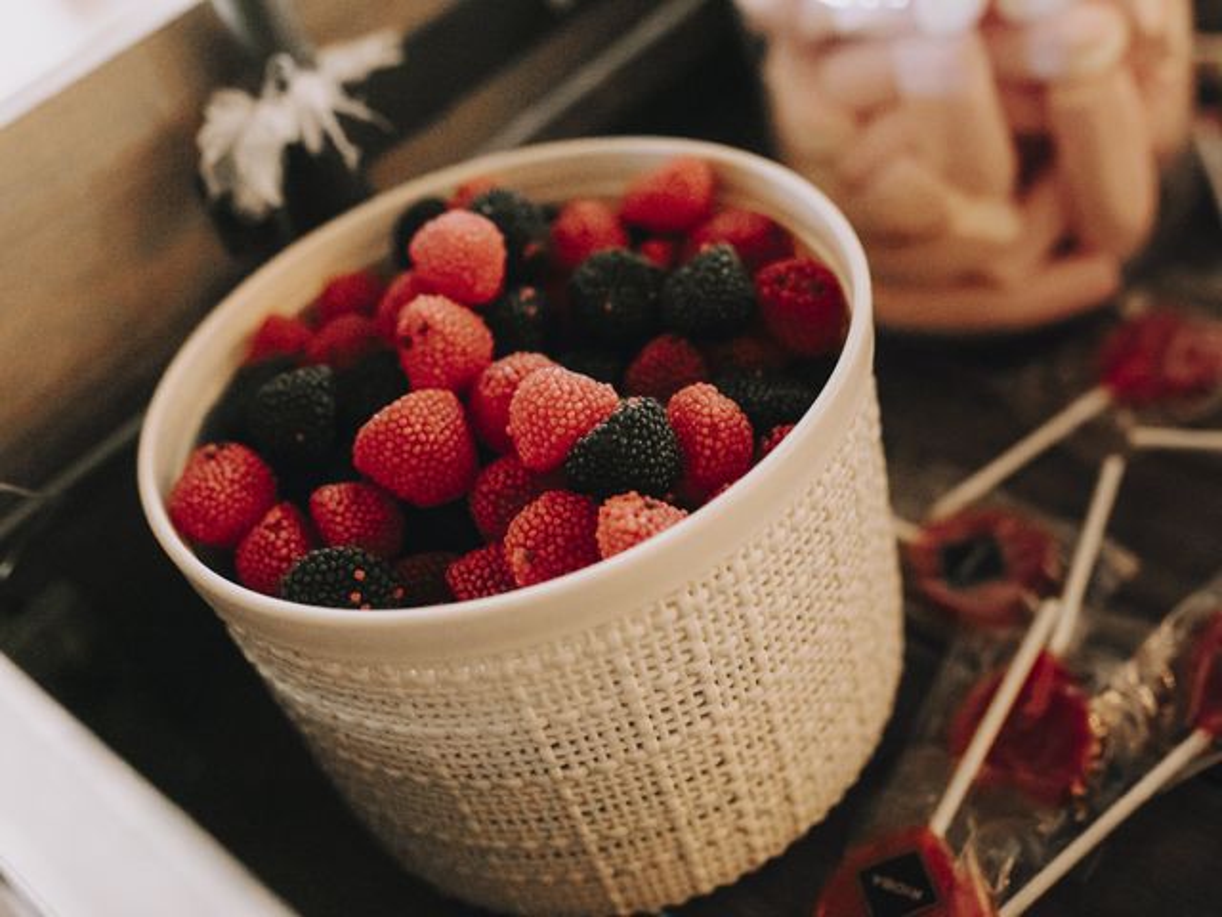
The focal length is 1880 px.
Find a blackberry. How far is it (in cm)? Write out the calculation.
Pixel: (342, 579)
Opposite edges: (285, 575), (401, 585)
Span in pixels = sqrt((401 - 285)^2 + (585 - 575)^2) = 116 px
True span ≈ 1.9 cm
Distance from the camera = focal length * true span / span in pixels = 1880 * 1.9 / 116 = 30.8 cm
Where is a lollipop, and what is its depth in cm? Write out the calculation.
Pixel: (1125, 383)
Opposite edges: (930, 512), (1221, 325)
Span in pixels = sqrt((1221 - 930)^2 + (512 - 325)^2) = 346 px
True span ≈ 7.7 cm
Distance from the camera = focal length * true span / span in pixels = 1880 * 7.7 / 346 = 41.8 cm
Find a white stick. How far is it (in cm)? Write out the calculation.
Pixel: (993, 717)
Opposite edges: (934, 831), (1054, 600)
Span in pixels = sqrt((1054 - 934)^2 + (831 - 600)^2) = 260 px
True span ≈ 4.8 cm
Distance from the camera = focal length * true span / span in pixels = 1880 * 4.8 / 260 = 34.7 cm
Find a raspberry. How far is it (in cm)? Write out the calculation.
Pixel: (419, 449)
Opposite edges: (358, 436), (474, 461)
Span in pixels = sqrt((474 - 358)^2 + (461 - 436)^2) = 119 px
True span ≈ 2.0 cm
Distance from the camera = focal length * true span / span in pixels = 1880 * 2.0 / 119 = 31.6 cm
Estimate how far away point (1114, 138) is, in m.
0.394
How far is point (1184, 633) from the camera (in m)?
0.365
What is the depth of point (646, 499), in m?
0.297
